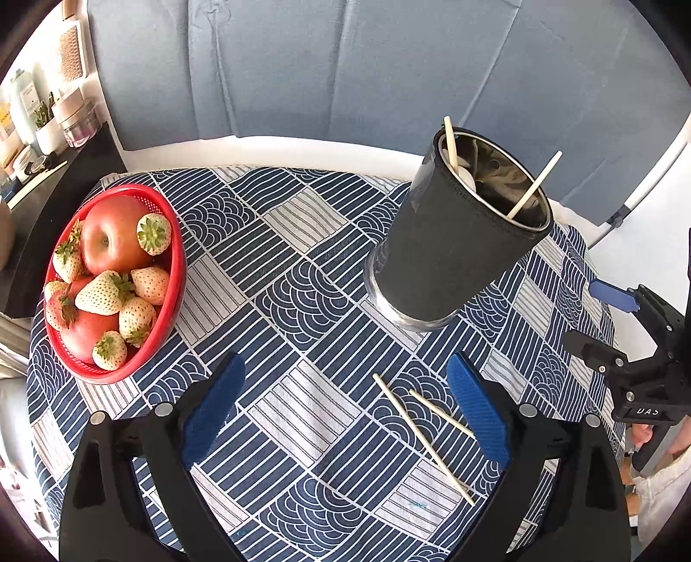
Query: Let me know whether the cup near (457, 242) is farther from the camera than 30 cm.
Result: No.
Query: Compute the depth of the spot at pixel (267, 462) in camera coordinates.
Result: Roughly 18.0 cm.
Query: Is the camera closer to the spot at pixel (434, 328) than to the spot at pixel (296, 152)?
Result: Yes.
